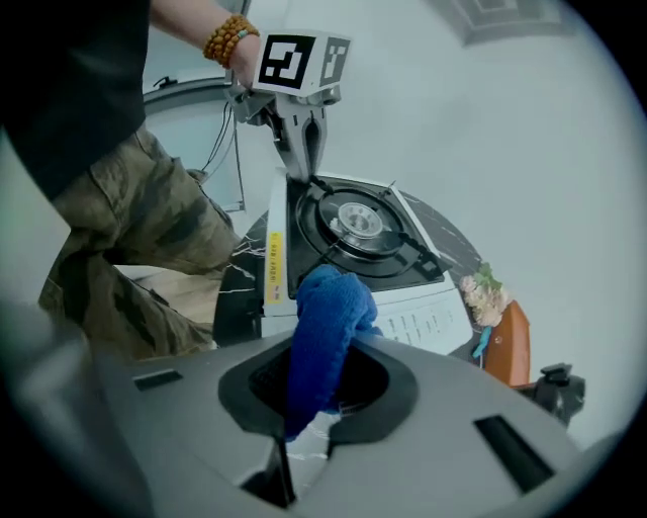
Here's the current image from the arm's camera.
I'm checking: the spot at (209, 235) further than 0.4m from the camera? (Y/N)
N.
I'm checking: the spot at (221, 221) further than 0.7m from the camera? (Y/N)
N.
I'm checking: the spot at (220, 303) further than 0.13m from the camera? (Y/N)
Y.
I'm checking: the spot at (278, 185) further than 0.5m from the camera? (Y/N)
N.
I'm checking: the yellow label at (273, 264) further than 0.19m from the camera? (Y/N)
N.
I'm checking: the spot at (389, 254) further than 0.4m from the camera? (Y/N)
N.
